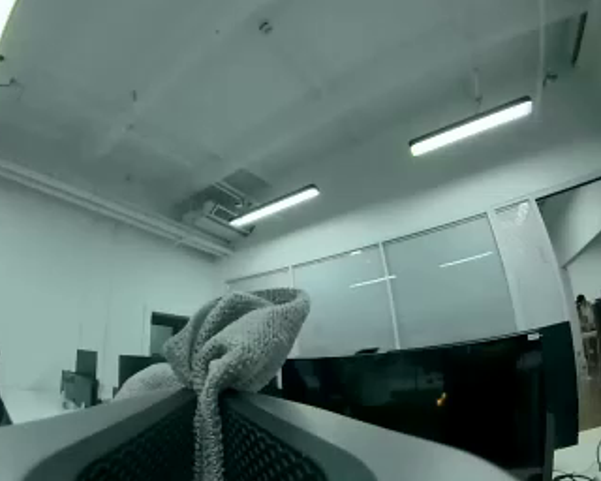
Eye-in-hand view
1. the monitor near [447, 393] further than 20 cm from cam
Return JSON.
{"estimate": true}
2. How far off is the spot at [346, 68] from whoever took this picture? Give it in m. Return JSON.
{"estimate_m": 2.640}
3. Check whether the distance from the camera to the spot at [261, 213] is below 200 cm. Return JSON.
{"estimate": false}
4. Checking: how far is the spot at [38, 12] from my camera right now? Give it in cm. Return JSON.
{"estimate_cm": 116.2}
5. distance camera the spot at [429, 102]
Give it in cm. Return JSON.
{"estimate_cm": 320.3}
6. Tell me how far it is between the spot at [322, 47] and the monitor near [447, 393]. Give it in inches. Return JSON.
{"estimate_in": 106.8}
